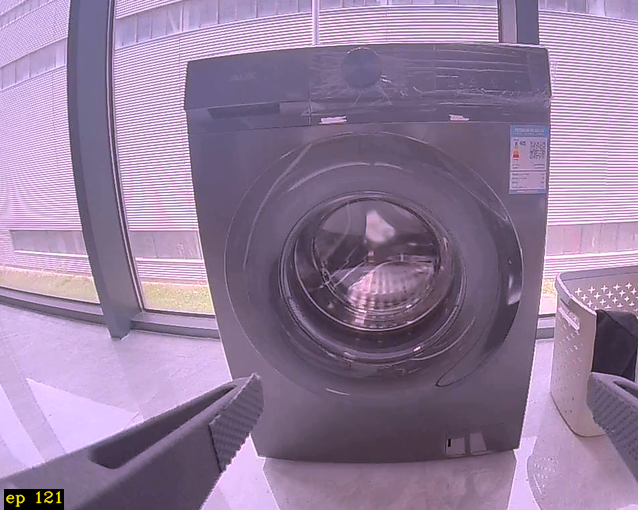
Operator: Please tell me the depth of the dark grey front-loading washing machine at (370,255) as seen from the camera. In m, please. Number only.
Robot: 0.605
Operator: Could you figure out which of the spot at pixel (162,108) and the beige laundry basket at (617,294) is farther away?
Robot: spot at pixel (162,108)
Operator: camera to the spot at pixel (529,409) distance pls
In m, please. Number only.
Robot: 0.770
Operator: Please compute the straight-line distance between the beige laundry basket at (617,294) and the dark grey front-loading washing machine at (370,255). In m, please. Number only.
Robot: 0.701
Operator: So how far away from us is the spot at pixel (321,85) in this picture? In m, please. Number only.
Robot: 0.483
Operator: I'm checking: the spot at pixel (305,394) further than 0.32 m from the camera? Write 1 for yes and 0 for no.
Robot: 1
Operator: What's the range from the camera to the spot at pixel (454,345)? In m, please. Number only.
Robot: 0.589
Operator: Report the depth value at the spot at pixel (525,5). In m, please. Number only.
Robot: 0.656
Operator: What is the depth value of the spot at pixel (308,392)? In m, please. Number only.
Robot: 0.677
